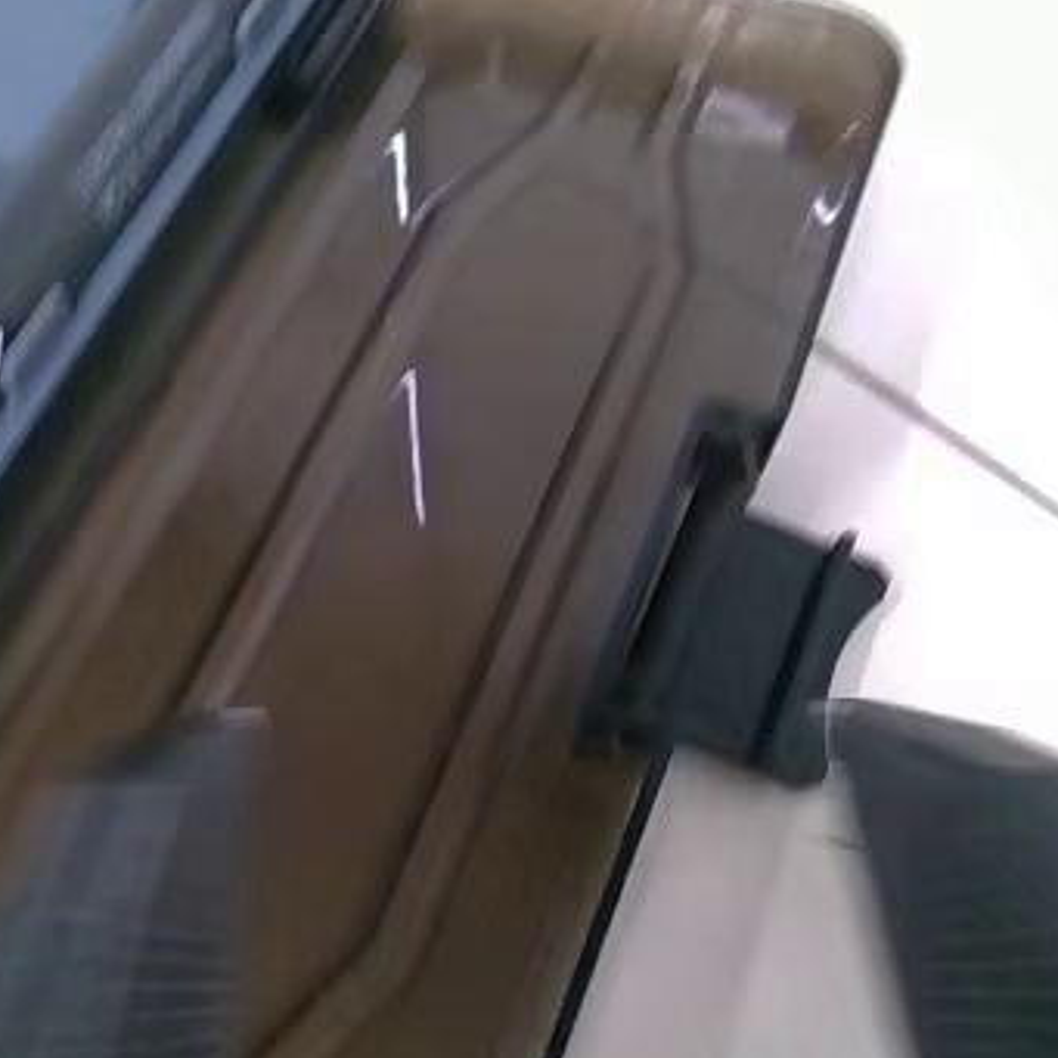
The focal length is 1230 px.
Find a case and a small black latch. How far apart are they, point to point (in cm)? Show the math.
Case: pixel (358, 460), depth ≈ 16.2 cm
Small black latch: pixel (736, 618), depth ≈ 14.8 cm
Offset in the image plane ≈ 5.1 cm
Depth offset = 16.2 - 14.8 = 1.4 cm
Distance = sqrt(offset in the image plane^2 + depth offset^2) = sqrt(5.1^2 + 1.4^2) = 5.3 cm
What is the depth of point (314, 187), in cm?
18.0
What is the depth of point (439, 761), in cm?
14.4
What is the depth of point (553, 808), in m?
0.141
